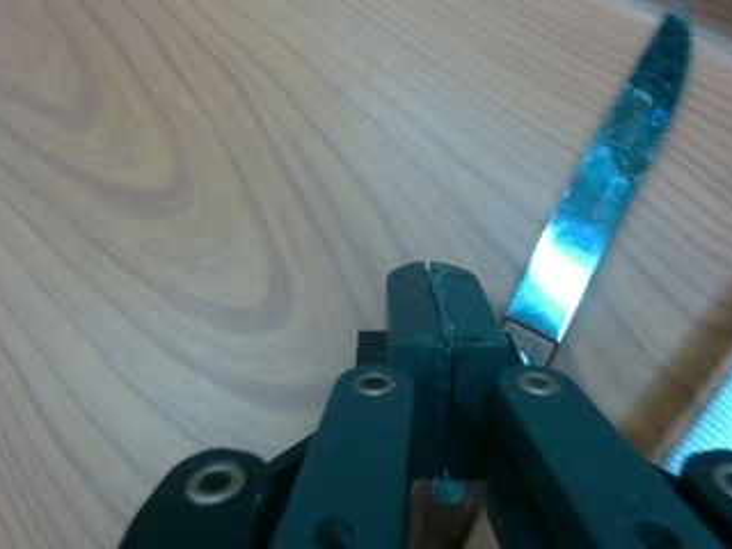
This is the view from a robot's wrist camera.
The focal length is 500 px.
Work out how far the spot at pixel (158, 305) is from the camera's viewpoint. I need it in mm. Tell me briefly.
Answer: About 128mm.
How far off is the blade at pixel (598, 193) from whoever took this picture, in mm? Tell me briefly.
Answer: Around 121mm.
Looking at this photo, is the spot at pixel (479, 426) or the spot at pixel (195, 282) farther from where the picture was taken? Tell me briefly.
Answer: The spot at pixel (195, 282), I'd say.
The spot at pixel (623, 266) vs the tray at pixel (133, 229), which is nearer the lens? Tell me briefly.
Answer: Going with the spot at pixel (623, 266).
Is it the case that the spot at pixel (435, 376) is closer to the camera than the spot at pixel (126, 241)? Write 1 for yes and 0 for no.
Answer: 1
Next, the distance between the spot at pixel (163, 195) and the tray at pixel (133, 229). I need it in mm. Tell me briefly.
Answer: It comes to 12mm.
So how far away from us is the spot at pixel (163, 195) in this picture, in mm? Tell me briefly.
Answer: Estimated at 141mm.
